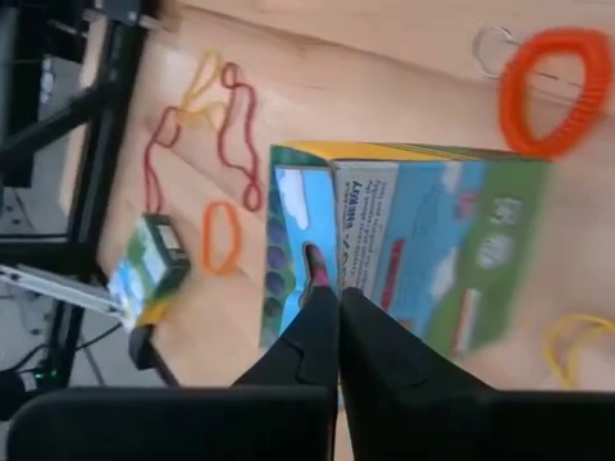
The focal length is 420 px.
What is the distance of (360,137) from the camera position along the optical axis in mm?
262

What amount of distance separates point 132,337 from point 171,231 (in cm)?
13.6

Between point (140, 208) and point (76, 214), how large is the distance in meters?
0.15

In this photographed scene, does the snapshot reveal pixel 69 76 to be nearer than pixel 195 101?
No

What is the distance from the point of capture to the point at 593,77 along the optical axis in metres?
0.18

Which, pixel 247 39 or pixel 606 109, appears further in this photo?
pixel 247 39

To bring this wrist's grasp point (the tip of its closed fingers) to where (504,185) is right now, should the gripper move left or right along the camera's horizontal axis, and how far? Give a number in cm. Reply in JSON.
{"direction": "right", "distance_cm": 6.8}

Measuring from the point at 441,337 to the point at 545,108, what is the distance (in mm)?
117

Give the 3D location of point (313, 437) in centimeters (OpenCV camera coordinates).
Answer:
(0.0, 1.7, 3.4)

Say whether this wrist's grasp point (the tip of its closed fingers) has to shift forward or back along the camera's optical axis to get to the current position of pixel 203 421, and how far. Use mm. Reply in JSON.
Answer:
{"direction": "back", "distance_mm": 76}

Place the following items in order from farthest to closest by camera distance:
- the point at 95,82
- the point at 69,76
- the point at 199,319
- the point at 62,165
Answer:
the point at 69,76 > the point at 62,165 > the point at 95,82 > the point at 199,319

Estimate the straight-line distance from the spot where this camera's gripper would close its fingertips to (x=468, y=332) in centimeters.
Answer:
9.4

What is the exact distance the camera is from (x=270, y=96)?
320mm

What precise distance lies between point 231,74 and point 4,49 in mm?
567

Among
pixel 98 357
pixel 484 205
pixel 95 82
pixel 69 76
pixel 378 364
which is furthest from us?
pixel 69 76

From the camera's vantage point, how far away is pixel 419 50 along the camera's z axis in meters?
0.24

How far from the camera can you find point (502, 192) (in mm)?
164

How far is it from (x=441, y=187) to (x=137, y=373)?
1.432ft

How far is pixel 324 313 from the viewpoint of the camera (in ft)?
0.29

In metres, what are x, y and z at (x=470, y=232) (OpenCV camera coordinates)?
(0.061, 0.001, 0.156)

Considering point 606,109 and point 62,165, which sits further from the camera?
point 62,165

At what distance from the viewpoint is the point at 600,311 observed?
0.576 ft

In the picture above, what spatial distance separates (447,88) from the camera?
224mm

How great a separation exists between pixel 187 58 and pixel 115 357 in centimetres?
35.8

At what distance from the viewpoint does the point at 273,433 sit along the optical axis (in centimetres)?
3.4

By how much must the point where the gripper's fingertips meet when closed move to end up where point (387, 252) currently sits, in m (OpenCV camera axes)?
(0.016, -0.012, 0.022)

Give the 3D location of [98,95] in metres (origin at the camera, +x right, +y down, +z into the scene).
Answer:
(-0.236, -0.152, 0.462)
